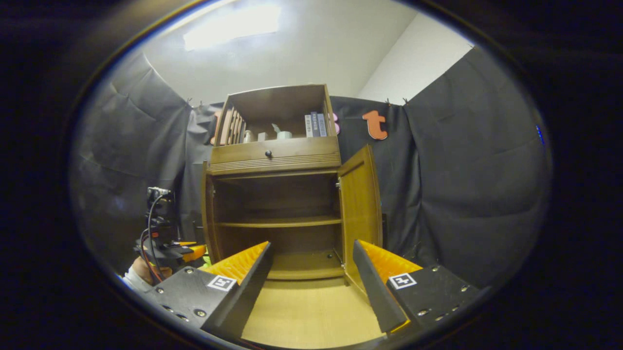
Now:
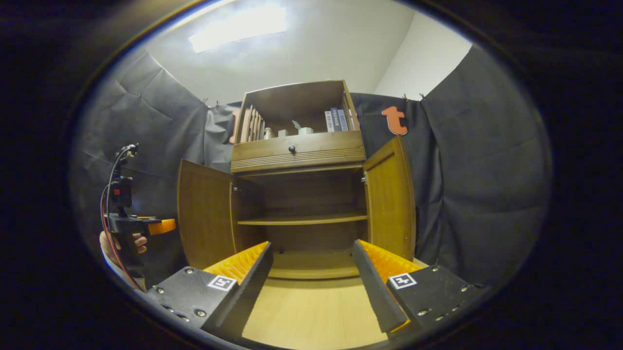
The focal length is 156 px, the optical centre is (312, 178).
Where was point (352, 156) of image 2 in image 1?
[327, 162]
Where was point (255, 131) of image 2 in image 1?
[235, 132]
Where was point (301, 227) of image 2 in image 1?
[278, 229]
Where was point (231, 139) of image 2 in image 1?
[212, 140]
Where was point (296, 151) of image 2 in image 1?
[272, 156]
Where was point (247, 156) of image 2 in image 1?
[226, 160]
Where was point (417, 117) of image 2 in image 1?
[399, 122]
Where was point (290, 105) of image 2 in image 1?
[271, 108]
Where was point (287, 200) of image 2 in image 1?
[265, 202]
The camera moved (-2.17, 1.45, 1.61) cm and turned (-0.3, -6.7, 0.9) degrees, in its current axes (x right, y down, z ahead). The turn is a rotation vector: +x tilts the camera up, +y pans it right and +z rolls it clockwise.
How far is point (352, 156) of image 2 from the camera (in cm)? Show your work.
Same point in image 1: (327, 162)
Lens distortion: small
Corrected for the turn = (327, 162) rotated by (0.3, 6.7, -0.9) degrees = (345, 160)
Parallax in x = 345 - 352 = -7 px, too small to triangulate
Depth by eye ≈ 49.8 cm
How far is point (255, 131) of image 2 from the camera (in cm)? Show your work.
Same point in image 1: (235, 132)
Lens distortion: too large to triangulate
Depth by eye ≈ 74.1 cm
